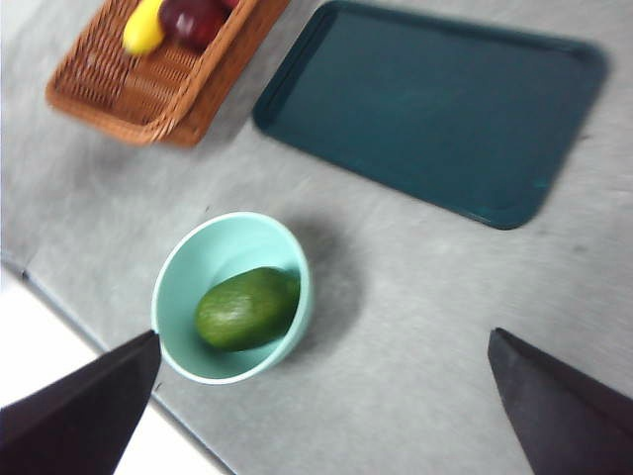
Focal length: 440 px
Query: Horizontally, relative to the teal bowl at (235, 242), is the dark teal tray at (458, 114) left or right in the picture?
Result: right
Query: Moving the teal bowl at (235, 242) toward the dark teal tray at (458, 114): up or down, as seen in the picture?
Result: up
